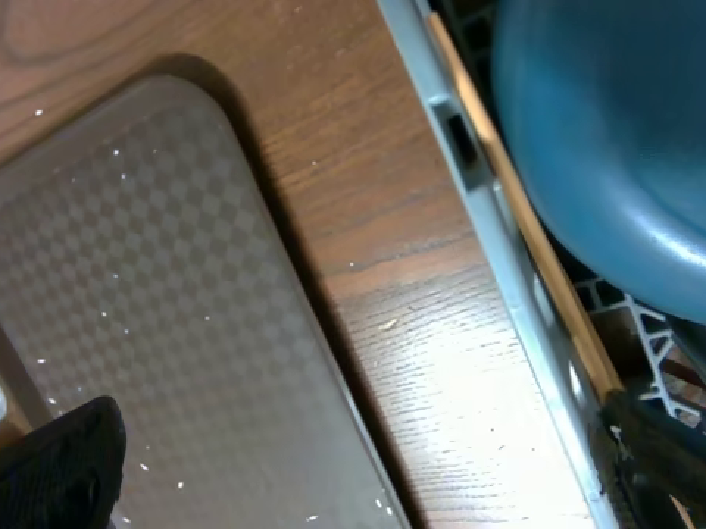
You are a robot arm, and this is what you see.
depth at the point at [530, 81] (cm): 14.8
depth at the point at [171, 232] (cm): 31.3
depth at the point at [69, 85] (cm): 30.7
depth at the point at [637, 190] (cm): 14.2
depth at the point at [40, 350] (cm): 38.8
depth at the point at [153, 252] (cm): 32.2
